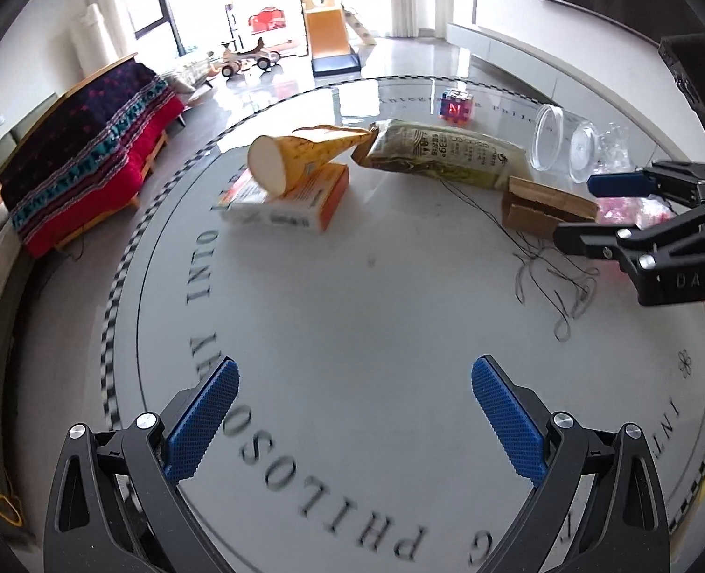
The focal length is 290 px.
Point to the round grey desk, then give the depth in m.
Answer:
(355, 315), 0.191 m

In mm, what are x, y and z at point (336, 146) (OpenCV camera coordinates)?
(-13, -111, 211)

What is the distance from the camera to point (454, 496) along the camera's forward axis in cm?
12.4

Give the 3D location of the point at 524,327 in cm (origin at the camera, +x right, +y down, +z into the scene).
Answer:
(11.8, 2.8, 17.3)

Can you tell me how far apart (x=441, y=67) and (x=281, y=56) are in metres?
1.527

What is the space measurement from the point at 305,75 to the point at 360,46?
1110 millimetres

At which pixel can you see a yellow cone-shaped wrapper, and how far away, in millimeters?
(303,156), 200 millimeters

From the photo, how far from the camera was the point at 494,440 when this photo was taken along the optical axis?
139mm

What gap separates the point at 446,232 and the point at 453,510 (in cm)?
19.9

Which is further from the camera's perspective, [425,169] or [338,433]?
[425,169]

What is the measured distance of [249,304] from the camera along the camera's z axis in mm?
203

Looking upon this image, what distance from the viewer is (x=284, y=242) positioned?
0.231 metres

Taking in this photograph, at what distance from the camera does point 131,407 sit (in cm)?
16.2

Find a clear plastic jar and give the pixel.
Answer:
(565,142)

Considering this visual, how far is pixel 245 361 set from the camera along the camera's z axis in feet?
0.591

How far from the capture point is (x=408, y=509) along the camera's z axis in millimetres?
124

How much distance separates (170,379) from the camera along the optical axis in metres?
0.175

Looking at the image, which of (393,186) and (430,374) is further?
(393,186)

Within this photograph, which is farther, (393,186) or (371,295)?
(393,186)

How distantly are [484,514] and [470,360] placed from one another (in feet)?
0.329
